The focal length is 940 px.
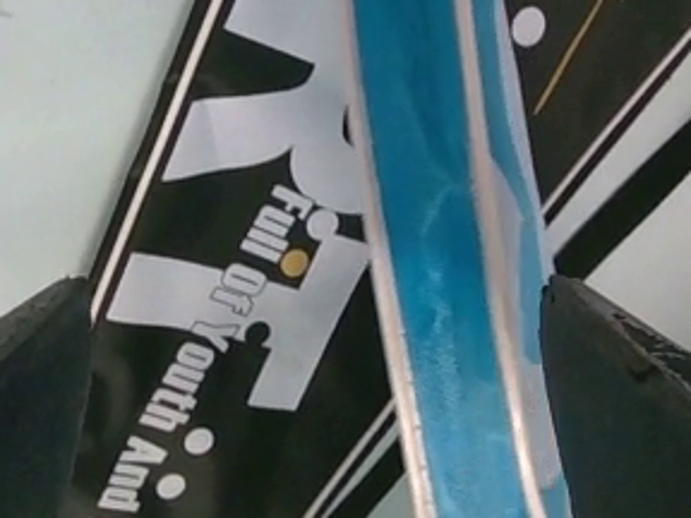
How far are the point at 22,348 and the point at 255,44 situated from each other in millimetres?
236

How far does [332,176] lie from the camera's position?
1.219 feet

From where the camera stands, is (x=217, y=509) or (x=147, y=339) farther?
(x=217, y=509)

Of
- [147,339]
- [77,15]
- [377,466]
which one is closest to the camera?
[77,15]

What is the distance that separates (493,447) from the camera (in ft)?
0.610

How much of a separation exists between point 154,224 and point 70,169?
0.119 feet

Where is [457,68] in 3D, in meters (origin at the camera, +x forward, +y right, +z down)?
(0.176, 0.021, -0.036)

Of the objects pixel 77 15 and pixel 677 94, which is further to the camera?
pixel 677 94

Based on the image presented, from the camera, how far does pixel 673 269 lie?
0.501m

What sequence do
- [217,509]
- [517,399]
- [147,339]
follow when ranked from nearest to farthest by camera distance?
1. [517,399]
2. [147,339]
3. [217,509]

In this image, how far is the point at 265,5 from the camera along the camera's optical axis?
1.072 ft

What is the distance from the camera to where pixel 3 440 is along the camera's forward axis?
107 millimetres

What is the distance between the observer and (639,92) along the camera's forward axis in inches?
16.54

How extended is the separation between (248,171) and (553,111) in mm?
141

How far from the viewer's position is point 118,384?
1.215 ft

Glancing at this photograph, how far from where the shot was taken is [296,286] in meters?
0.389

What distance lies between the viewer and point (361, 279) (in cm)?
40.3

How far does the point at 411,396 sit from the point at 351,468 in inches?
10.44

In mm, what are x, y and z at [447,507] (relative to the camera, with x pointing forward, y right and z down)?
(191, 20, 49)

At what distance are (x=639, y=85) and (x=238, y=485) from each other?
25.2 cm

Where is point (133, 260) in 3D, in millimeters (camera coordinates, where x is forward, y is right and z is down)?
(348, -79, 0)

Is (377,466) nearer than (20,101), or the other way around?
(20,101)
